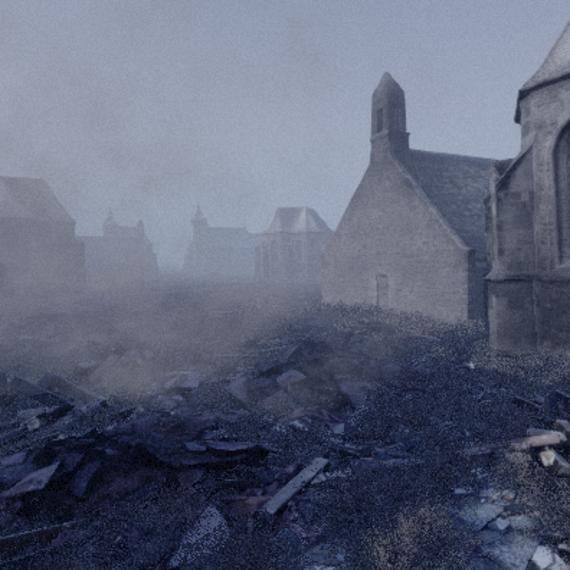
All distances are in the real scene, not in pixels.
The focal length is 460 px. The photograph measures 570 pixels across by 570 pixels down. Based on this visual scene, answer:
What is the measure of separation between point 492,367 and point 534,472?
4.91 metres

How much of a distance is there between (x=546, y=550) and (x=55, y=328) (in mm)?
20661

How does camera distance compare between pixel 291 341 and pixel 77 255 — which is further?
pixel 77 255

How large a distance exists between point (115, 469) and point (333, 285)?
24430 mm

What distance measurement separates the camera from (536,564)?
4288 millimetres

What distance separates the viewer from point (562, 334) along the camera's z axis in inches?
446

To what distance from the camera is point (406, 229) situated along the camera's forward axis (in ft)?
73.2

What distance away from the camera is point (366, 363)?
34.4 ft

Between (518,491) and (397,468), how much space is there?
1573 mm

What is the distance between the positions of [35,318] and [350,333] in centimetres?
1577

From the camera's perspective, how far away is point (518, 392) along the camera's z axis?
8.14 m

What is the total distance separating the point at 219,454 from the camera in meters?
6.28

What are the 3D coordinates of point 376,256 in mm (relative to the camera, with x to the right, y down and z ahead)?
(5197, -1595, 25226)

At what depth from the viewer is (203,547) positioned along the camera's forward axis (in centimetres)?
457

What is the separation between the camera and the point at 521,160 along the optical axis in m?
11.7

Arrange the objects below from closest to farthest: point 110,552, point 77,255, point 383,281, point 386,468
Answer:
1. point 110,552
2. point 386,468
3. point 383,281
4. point 77,255

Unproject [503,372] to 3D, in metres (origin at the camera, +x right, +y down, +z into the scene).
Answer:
(4.62, 1.83, 9.35)

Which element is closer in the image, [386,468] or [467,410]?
[386,468]

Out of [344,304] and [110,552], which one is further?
[344,304]

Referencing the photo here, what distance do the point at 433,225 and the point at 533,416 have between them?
46.9ft

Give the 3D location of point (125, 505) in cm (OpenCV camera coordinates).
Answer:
(-160, 227, 521)

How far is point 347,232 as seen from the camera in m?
27.7

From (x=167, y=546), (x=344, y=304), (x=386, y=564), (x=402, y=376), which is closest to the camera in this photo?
(x=386, y=564)
